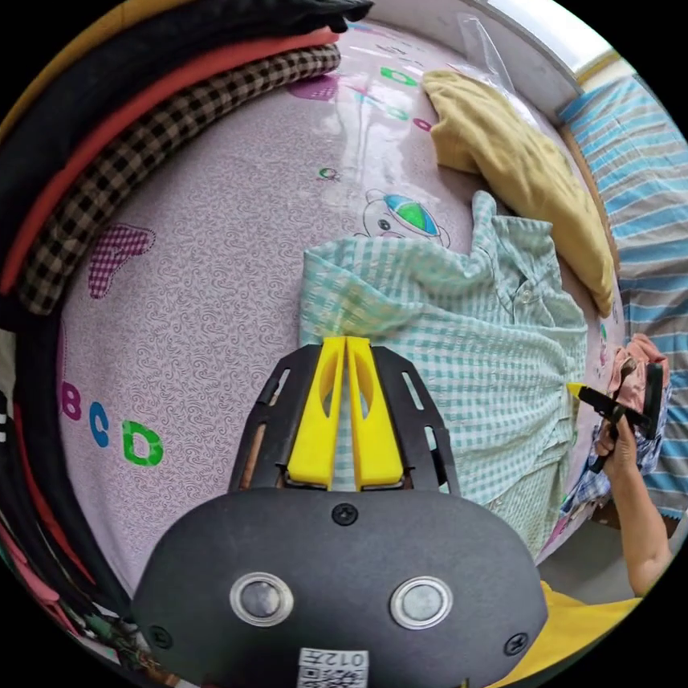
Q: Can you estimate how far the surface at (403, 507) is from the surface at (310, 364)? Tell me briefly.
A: The estimated distance from the surface at (403, 507) to the surface at (310, 364) is 7.1 cm.
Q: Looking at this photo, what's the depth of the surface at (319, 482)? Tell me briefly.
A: Looking through the camera, the surface at (319, 482) is about 6.1 cm away.
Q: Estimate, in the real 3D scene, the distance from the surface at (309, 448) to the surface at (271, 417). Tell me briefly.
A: The estimated distance from the surface at (271, 417) to the surface at (309, 448) is 1.9 cm.
